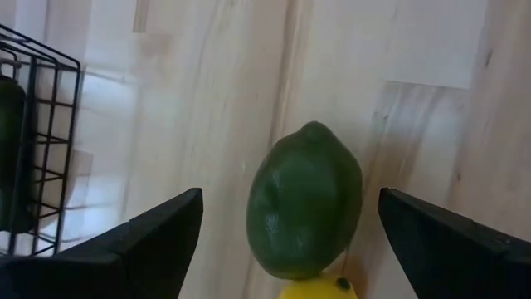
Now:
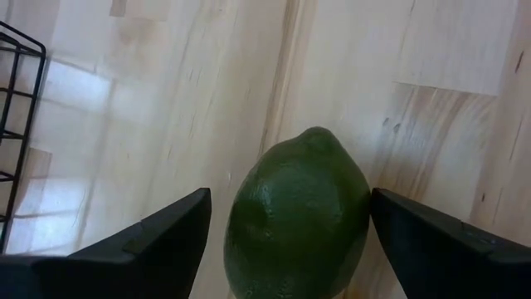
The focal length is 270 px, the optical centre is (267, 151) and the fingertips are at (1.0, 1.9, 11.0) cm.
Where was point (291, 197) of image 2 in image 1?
[296, 184]
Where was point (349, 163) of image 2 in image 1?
[344, 152]
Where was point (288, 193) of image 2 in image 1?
[294, 180]
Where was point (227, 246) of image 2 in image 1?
[248, 224]
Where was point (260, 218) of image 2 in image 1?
[272, 202]
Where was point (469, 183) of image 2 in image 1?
[447, 164]
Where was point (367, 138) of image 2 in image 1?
[361, 128]
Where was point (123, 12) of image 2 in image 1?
[144, 28]
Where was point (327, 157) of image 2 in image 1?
[324, 148]
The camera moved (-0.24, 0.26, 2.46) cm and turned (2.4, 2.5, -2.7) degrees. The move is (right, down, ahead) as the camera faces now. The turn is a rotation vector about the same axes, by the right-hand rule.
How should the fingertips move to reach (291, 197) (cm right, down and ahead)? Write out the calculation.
Match in image 1: (296, 184)
Lens distortion: small
Corrected for the turn = (296, 184) rotated by (-2.4, -2.5, 2.7) degrees = (282, 196)
Parallax in x = 282 − 291 = -9 px, too small to triangulate
Estimated depth ≈ 9.2 cm
Right of the camera = (x − centre x) × depth ÷ focal length = (291 − 267) × 9.2 ÷ 270 = 0.8 cm
Down from the camera = (y − centre y) × depth ÷ focal length = (197 − 151) × 9.2 ÷ 270 = 1.6 cm
Offset = (right, down, depth) − fingertips = (0.8, 1.6, 9.2) − (1.0, 1.9, 11.0) = (-0.2, -0.3, -1.8) cm
Between the fingers? yes
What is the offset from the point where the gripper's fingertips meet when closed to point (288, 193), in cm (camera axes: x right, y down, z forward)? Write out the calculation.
Match in image 1: (294, 180)
Lens distortion: small
Corrected for the turn = (294, 180) rotated by (-2.4, -2.5, 2.7) degrees = (281, 192)
Parallax in x = 281 − 288 = -7 px, too small to triangulate
Estimated depth ≈ 9.3 cm
Right of the camera = (x − centre x) × depth ÷ focal length = (288 − 267) × 9.3 ÷ 270 = 0.7 cm
Down from the camera = (y − centre y) × depth ÷ focal length = (193 − 151) × 9.3 ÷ 270 = 1.4 cm
Offset = (right, down, depth) − fingertips = (0.7, 1.4, 9.3) − (1.0, 1.9, 11.0) = (-0.3, -0.5, -1.7) cm
Between the fingers? maybe
